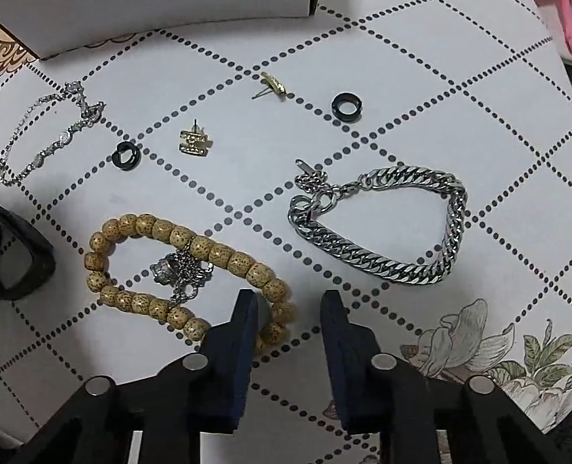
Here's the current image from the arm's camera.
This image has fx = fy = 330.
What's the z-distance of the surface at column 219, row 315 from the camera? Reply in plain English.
The depth is 13.1 cm.

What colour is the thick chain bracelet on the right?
Silver

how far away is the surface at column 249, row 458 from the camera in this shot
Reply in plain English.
About 12.5 cm from the camera.

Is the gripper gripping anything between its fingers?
No, the gap between its fingers has nothing gripped in it.

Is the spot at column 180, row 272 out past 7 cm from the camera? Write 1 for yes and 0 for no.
1

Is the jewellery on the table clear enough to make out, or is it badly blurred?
It is clear enough to make out the individual beads and chain links.

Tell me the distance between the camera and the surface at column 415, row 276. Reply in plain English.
12.8 cm.

